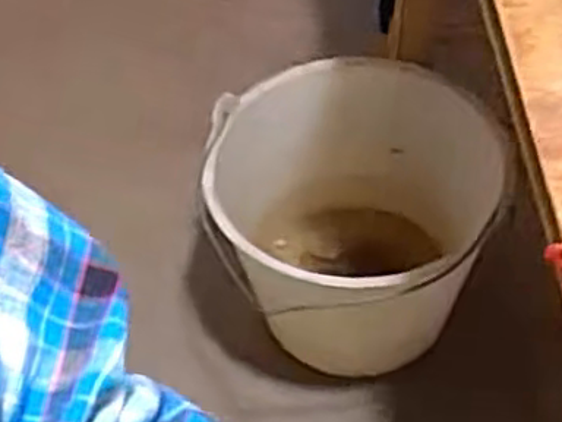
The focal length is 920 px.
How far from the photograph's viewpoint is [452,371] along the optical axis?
1096mm

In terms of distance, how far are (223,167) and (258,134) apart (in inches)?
2.81

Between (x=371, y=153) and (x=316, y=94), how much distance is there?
3.80 inches

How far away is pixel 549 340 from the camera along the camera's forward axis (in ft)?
3.339

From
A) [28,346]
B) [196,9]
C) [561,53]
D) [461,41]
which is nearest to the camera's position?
[28,346]

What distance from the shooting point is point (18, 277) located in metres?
0.269

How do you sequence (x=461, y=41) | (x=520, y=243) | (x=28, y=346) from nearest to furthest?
(x=28, y=346) < (x=520, y=243) < (x=461, y=41)

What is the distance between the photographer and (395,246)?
1.131 m

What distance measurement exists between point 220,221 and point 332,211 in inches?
11.26

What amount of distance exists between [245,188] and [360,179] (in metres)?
0.162

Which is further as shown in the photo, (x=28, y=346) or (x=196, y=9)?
(x=196, y=9)

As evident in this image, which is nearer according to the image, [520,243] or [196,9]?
[520,243]

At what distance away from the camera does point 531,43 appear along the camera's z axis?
1.684ft

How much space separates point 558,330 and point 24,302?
0.836 m

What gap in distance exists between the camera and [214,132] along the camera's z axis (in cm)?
97.1

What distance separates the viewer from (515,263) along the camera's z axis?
1.018 metres

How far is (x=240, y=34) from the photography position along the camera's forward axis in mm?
1602

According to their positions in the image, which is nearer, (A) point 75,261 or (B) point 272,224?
(A) point 75,261

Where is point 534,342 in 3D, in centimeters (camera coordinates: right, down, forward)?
(28.2, 14.6, 102.8)

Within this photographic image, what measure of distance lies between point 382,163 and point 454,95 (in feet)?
0.437

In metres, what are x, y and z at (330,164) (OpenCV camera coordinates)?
(0.061, -0.058, 1.153)

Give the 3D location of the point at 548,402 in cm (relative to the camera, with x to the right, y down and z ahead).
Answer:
(29.7, 21.2, 102.9)

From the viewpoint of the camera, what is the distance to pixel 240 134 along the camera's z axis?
3.882 ft
